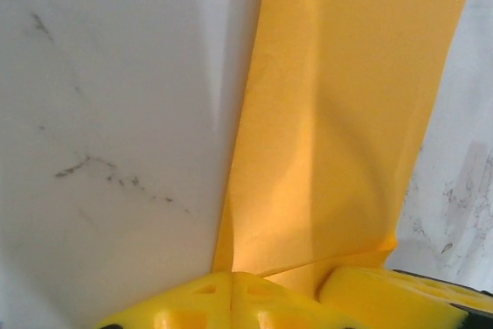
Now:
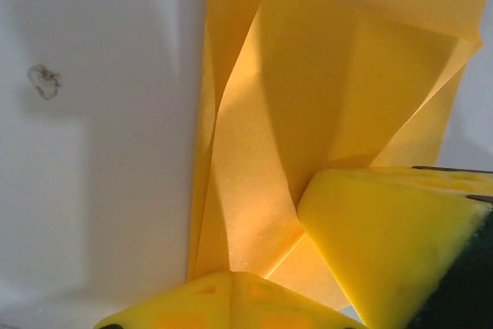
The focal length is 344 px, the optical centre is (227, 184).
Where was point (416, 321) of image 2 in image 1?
moved
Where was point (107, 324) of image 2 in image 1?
on the gripper
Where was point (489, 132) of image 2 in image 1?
hidden
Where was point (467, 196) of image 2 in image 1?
moved
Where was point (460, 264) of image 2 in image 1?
moved
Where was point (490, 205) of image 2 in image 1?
moved
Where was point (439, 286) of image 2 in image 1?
moved
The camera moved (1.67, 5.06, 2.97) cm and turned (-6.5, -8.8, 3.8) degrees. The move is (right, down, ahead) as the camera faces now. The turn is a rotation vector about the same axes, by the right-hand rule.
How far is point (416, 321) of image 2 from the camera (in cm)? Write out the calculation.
Same point in image 1: it moved, so can't triangulate
Depth ~ 6.5 cm
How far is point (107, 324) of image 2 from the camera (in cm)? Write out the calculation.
Same point in image 1: it moves with the camera, so can't triangulate
Depth ~ 6.5 cm
